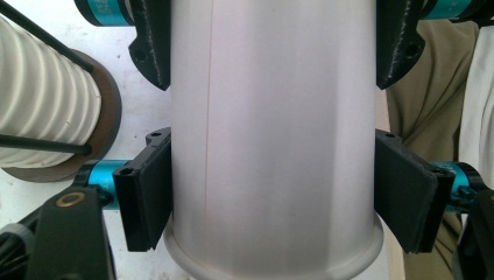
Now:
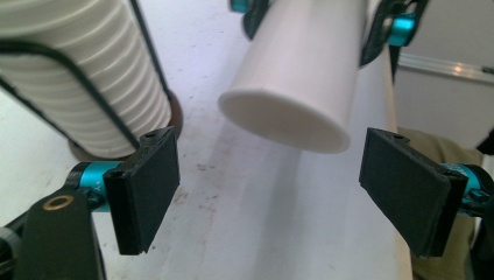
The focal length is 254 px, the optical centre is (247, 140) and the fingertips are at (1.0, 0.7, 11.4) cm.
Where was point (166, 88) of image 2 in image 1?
[82, 61]
